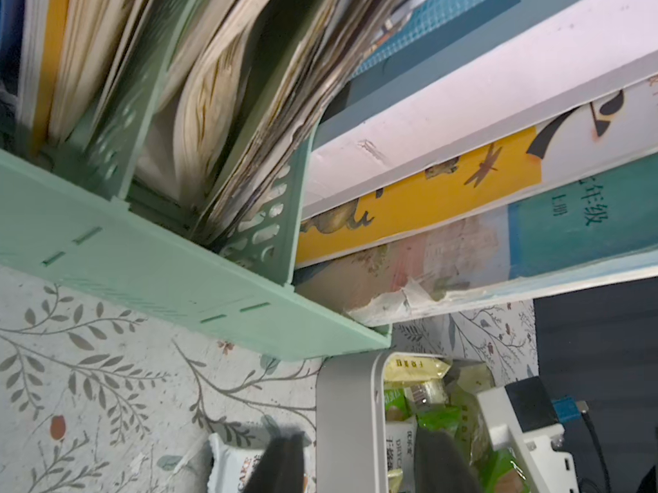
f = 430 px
- What is the projected distance from the fingertips to the mint green file organiser at <82, 238> along the approach direction (m)? No need to be exact.
- 0.08 m.
- What planar move lines the claw up with the mint green file organiser at <82, 238>, no forward motion (m)? No need to be exact.
- 0.10 m left, 0.00 m up.
